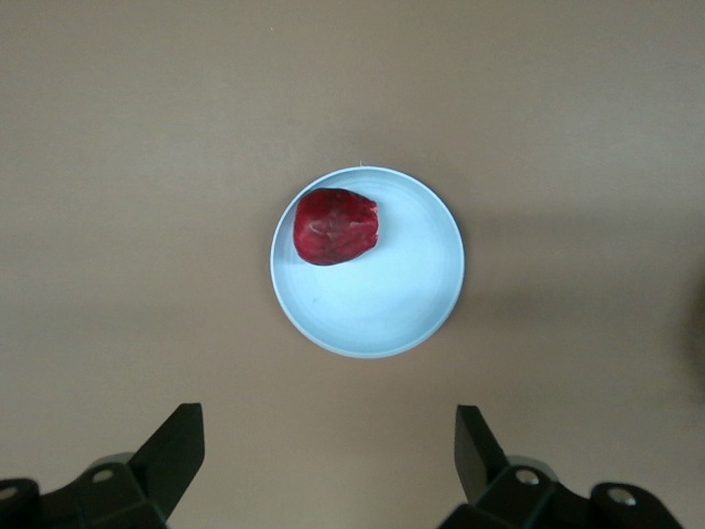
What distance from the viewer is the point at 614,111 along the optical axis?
0.423m

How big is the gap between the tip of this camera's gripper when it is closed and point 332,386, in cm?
33.6

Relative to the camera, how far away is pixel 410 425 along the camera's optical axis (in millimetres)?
496

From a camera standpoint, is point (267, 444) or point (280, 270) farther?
point (267, 444)

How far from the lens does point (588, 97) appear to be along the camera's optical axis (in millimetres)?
422

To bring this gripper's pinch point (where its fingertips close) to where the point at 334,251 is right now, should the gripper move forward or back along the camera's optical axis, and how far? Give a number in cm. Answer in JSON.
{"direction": "forward", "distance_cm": 20.8}

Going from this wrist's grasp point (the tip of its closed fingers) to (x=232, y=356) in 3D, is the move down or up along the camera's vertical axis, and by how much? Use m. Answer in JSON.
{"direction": "down", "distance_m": 0.038}

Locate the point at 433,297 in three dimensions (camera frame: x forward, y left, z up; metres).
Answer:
(0.452, -0.082, -0.029)

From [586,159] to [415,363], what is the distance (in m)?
0.280

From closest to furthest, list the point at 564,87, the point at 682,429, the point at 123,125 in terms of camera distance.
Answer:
1. the point at 564,87
2. the point at 123,125
3. the point at 682,429

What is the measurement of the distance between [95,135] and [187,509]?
1.503ft

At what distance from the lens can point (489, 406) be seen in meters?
0.487

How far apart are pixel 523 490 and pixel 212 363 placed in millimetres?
449

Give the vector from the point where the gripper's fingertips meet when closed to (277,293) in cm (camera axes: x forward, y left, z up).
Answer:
(28.1, 7.2, 3.7)

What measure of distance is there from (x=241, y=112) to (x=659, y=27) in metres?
0.417

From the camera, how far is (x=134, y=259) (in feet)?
1.561

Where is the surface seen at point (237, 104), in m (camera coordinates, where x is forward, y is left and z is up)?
(0.440, 0.123, 0.171)

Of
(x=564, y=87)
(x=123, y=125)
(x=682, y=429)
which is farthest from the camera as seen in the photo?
(x=682, y=429)

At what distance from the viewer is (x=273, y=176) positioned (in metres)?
0.452

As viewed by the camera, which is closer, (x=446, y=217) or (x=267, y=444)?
(x=446, y=217)

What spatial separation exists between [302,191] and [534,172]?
239mm

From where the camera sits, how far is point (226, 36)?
42.8cm

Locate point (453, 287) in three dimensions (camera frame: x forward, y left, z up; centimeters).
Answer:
(44.3, -10.1, -1.8)

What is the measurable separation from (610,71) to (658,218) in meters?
0.158

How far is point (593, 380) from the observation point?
0.476 m

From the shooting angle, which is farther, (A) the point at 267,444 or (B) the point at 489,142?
(A) the point at 267,444

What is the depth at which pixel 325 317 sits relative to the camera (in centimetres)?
46.5
